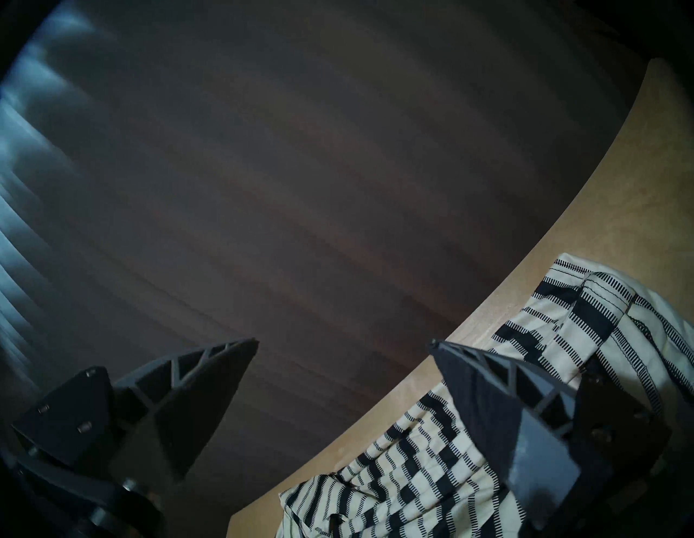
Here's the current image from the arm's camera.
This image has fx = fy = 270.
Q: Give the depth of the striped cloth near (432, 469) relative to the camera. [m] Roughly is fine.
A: 0.21 m
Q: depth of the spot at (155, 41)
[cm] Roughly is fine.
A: 55 cm
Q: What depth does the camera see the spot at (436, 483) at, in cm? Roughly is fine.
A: 19 cm
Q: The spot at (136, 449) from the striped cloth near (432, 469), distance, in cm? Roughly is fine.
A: 25 cm
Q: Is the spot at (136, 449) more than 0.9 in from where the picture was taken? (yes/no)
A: yes
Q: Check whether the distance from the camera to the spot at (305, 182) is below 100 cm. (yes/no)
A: yes
